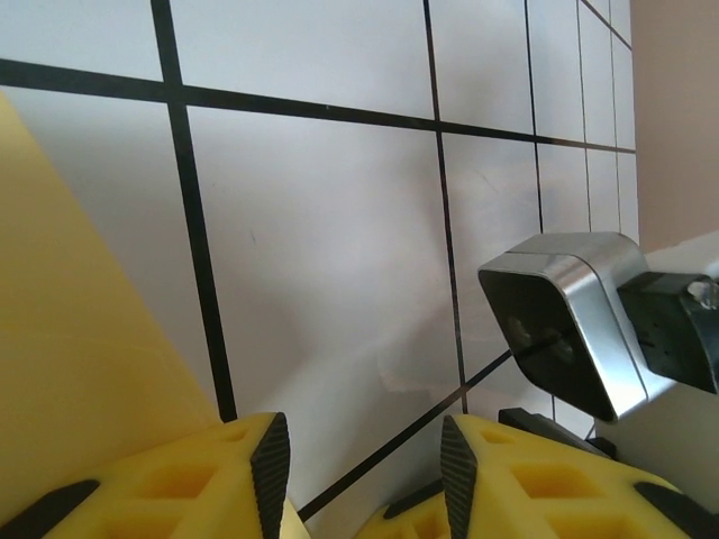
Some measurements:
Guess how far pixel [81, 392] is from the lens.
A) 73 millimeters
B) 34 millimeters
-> A
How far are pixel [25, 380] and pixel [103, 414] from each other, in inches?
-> 0.5 inches
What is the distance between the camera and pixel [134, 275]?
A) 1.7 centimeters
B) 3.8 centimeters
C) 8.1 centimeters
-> C
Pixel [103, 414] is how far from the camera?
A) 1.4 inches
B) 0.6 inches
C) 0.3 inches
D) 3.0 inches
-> D
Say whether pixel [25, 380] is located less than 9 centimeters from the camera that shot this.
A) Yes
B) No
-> A
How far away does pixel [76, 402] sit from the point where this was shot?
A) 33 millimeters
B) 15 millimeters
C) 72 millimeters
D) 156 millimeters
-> C
